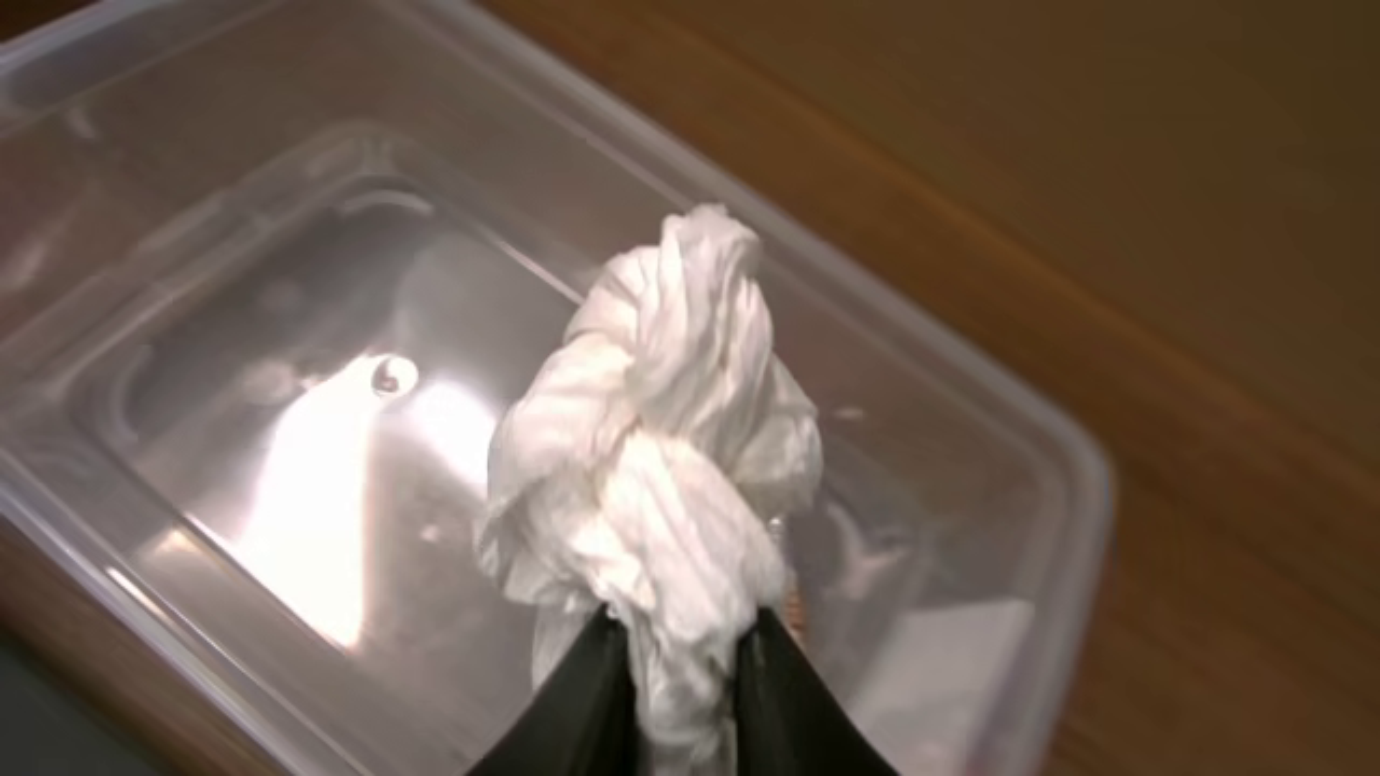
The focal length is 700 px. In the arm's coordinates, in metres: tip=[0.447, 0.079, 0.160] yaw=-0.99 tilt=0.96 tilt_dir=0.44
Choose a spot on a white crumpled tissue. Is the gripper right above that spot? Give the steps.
White crumpled tissue: at (656, 486)
Going straight down, the gripper lands at: (684, 637)
Offset right in the image ≈ -0.006 m
Offset up in the image ≈ 0.016 m
Image right, in the arm's axes = (cos(yaw), sin(yaw)) = (cos(-0.99), sin(-0.99)) = (0.549, -0.836)
Image up, in the arm's axes = (-sin(yaw), cos(yaw)) = (0.836, 0.549)
Move = offset right * image right + offset up * image up = -0.006 * (0.549, -0.836) + 0.016 * (0.836, 0.549) = (0.010, 0.014) m
Target = tip + move = (0.447, 0.079) + (0.010, 0.014) = (0.457, 0.093) m
Length of the move = sqrt(0.010^2 + 0.014^2) = 0.017 m
Lined up (within 0.02 m)? 0.017 < 0.02, so yes
